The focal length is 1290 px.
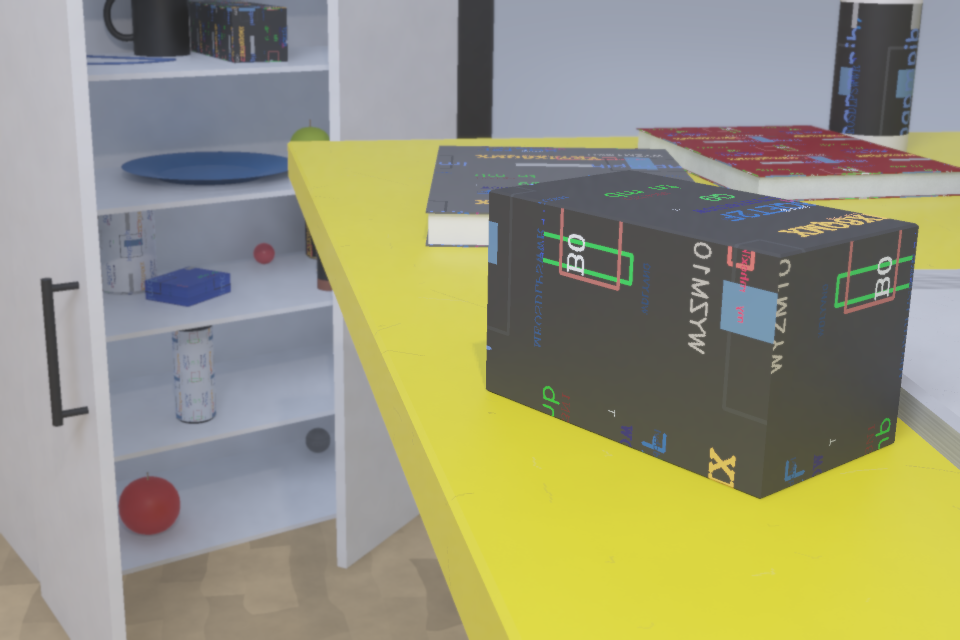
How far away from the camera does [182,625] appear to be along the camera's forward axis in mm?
1523

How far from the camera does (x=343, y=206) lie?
0.77m

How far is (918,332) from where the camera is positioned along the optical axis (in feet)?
1.72

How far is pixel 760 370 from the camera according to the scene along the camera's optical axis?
1.182ft

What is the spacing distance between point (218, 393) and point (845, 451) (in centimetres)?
151.2

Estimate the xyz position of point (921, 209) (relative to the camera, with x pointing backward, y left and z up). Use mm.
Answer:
(-790, -271, 68)

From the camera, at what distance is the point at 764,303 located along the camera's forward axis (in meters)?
0.35

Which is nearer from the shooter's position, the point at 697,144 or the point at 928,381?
the point at 928,381

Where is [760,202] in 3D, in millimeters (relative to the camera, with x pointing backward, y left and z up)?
(-420, -92, 38)

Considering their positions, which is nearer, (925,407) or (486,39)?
(925,407)

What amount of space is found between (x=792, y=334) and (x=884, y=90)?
68.2 centimetres

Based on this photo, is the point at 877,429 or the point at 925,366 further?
the point at 925,366

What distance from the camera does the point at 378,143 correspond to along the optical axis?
101.6cm

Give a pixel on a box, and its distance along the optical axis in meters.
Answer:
(701, 322), 0.374 meters

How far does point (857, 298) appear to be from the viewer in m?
0.38

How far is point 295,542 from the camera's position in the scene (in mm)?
1738

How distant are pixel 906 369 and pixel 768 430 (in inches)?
5.42

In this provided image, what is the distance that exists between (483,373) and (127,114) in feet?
4.70
